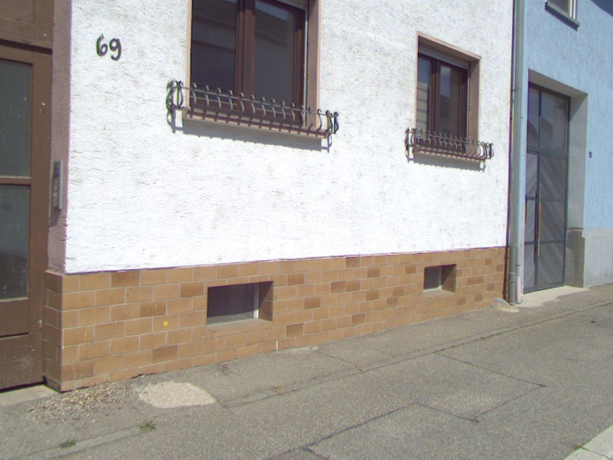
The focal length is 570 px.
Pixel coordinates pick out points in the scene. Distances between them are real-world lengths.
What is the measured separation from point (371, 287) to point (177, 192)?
2.73 metres

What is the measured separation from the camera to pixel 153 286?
441 centimetres

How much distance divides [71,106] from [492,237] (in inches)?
249

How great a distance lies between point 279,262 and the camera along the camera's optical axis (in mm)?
5350

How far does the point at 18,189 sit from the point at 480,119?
6.20 metres

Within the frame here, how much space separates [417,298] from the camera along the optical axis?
7.07 metres

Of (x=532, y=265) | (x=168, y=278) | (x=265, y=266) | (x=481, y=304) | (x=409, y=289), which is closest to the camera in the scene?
(x=168, y=278)

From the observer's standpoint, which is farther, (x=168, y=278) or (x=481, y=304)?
(x=481, y=304)

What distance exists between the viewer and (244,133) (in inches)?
198

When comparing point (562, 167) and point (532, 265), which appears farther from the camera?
point (562, 167)

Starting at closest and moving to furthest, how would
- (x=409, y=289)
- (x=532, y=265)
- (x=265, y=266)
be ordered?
(x=265, y=266)
(x=409, y=289)
(x=532, y=265)

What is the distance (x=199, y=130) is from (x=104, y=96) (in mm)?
861

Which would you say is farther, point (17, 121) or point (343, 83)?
point (343, 83)

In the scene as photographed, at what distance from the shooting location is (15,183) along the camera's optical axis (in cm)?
391

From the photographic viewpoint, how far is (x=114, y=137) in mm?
4118

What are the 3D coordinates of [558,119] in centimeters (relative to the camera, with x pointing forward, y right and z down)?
(1150, 493, -210)

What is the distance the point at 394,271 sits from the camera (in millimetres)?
6722

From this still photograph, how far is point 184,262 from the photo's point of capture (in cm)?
466

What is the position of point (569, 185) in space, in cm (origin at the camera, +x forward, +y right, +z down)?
(1130, 503, -83)

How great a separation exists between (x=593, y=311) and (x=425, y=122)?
12.4ft

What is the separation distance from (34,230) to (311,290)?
2.71 metres

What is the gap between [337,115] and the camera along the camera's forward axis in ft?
18.8

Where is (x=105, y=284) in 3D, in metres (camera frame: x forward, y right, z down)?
(4.12, -1.49, 0.39)
